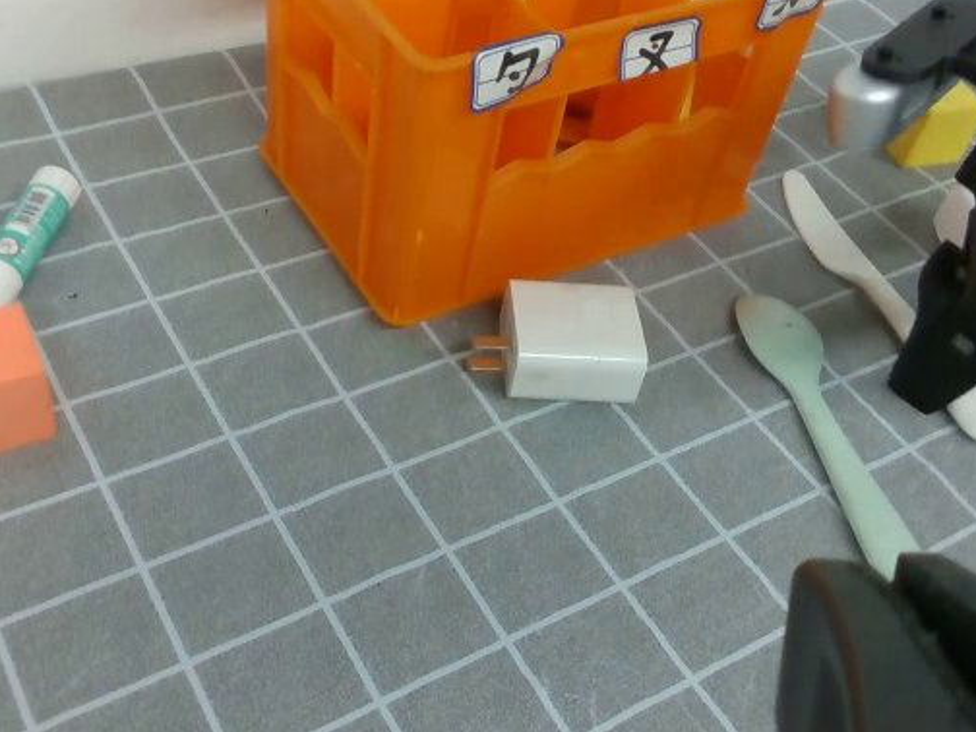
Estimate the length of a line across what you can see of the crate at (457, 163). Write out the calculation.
Real size ≈ 23.0 cm
Edge pixels: (267, 97), (784, 93)
Apparent size = √((784 - 267)² + (97 - 93)²) = 517 px
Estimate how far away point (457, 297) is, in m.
0.505
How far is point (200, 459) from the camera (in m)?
0.439
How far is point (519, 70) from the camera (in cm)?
42.4
